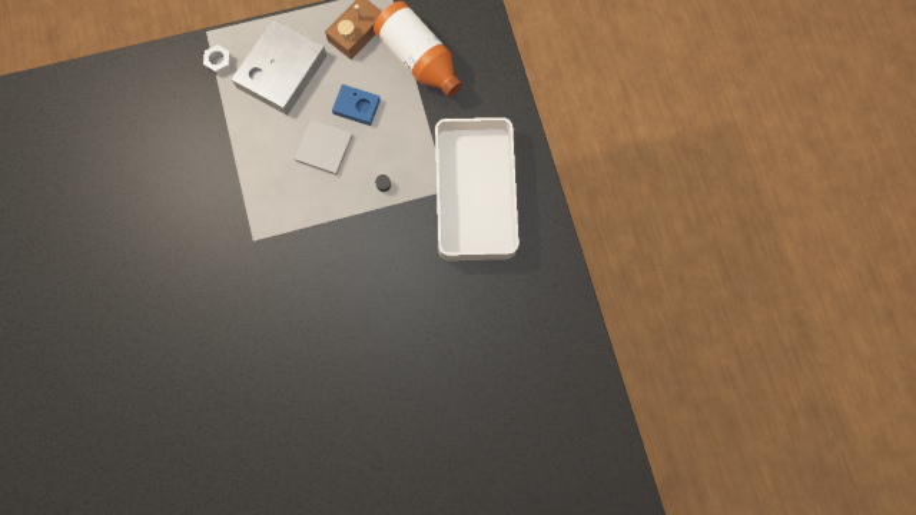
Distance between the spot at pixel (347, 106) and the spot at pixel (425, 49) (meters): 0.150 m
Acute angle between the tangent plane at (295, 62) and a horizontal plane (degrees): 0°
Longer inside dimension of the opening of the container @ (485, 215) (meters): 0.203 m
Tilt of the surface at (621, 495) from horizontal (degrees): 0°
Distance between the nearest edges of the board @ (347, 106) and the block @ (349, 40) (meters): 0.050 m
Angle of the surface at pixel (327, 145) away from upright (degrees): 90°
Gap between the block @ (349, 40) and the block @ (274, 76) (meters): 0.019 m
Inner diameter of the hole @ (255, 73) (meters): 0.022 m
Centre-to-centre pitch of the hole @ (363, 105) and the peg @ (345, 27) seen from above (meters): 0.116 m
